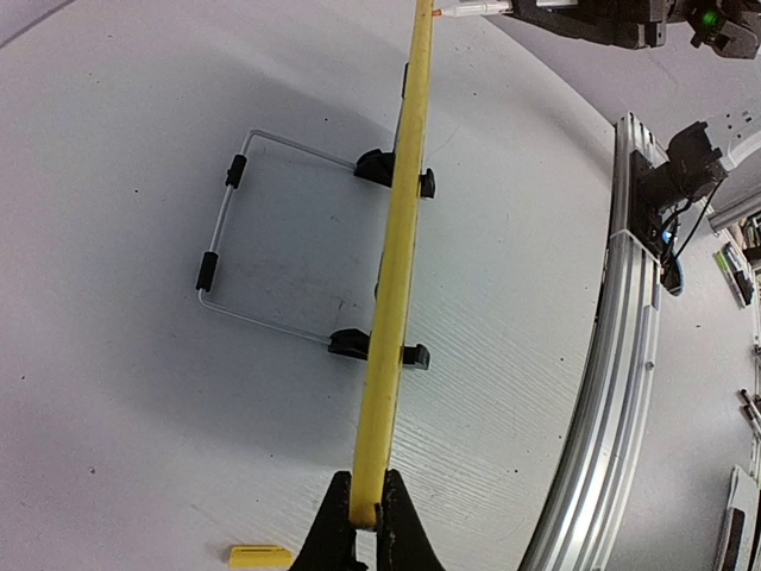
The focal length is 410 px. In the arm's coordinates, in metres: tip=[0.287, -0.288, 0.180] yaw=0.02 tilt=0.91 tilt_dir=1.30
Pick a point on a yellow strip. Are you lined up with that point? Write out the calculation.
Yellow strip: pixel (389, 324)
Going straight down, the gripper lands at: (278, 457)
Offset right in the picture: about -0.008 m (measured parallel to the ground, though from here the point appears right of the landing spot)
Offset up in the picture: about 0.032 m
Picture right, in the arm's axes = (cos(yaw), sin(yaw)) = (cos(0.02), sin(0.02)) = (1.000, 0.020)
Picture up, in the arm's axes = (-sin(yaw), cos(yaw)) = (-0.020, 1.000)
Move = offset right * picture right + offset up * picture up = -0.008 * (1.000, 0.020) + 0.032 * (-0.020, 1.000) = (-0.009, 0.032) m
Target = tip + move = (0.287, -0.288) + (-0.009, 0.032) = (0.278, -0.256) m
Distance to move = sqrt((-0.009)^2 + 0.032^2) = 0.033 m
Lined up (within 0.02 m)? 0.033 >= 0.02, so no
